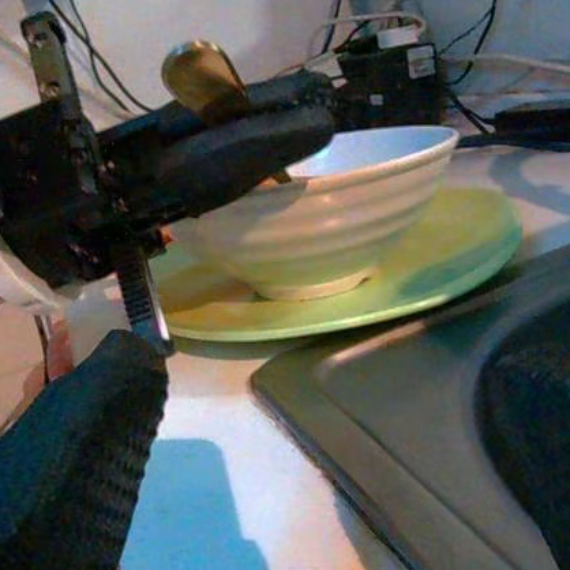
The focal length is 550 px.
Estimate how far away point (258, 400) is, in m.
0.219
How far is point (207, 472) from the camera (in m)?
0.186
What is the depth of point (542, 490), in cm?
8.5
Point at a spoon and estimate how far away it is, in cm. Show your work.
Position in the image: (205, 77)
Edge pixels: (184, 43), (223, 121)
Apparent size = sqrt((223 - 184)**2 + (121 - 43)**2) = 87 px
Real size ~ 2.6 cm
Distance from the camera = focal length * real size / apparent size = 550 * 2.6 / 87 = 16.4 cm
